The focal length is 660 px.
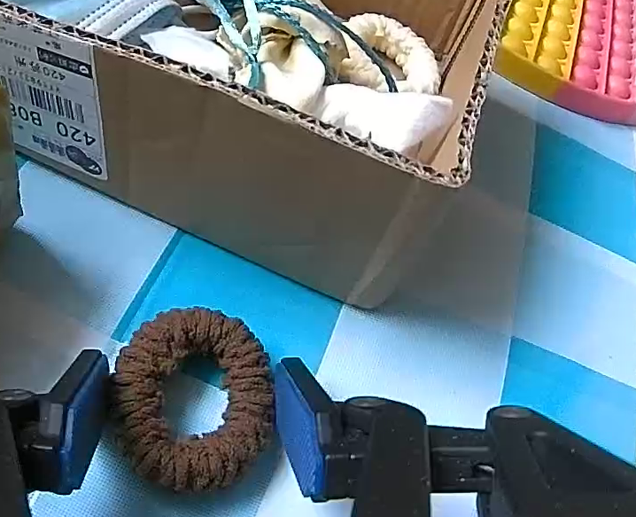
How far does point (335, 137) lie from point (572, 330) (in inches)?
4.85

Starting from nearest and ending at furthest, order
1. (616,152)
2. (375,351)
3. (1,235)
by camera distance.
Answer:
(1,235), (375,351), (616,152)

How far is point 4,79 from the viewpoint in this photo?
0.166 m

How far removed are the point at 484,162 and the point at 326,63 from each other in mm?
88

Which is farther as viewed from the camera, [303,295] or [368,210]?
[303,295]

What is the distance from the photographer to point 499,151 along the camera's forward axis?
260 millimetres

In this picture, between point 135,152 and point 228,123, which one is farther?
point 135,152

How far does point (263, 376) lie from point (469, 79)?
3.91 inches

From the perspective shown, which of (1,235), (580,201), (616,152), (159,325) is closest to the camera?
(159,325)

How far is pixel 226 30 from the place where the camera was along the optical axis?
0.639ft

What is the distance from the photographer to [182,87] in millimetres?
147

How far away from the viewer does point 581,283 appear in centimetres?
23.1

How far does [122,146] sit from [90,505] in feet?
0.313

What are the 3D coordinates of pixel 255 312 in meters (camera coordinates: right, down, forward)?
(-0.018, 0.016, 0.189)

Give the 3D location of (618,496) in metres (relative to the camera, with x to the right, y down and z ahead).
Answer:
(0.037, 0.028, 0.070)

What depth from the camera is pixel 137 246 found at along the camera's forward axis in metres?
0.191

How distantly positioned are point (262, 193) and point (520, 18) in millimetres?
205

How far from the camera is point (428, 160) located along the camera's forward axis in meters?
0.176

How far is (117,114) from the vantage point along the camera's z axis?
162 millimetres

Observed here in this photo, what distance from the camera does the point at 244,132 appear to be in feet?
0.501

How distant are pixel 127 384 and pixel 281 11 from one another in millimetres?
122

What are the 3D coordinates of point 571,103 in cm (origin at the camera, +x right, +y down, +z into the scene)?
(12.2, -7.0, 28.9)

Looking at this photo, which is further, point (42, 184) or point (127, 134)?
point (42, 184)
